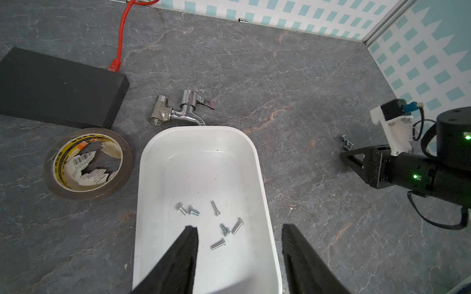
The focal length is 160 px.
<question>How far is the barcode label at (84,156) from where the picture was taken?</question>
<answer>24.1 centimetres</answer>
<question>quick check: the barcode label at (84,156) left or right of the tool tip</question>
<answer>left</answer>
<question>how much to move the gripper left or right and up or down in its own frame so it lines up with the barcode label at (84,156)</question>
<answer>left 22.6 centimetres / down 3.8 centimetres</answer>
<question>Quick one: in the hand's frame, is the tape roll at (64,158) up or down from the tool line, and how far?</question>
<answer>down 3.7 centimetres</answer>
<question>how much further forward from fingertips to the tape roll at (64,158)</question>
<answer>13.8 centimetres</answer>
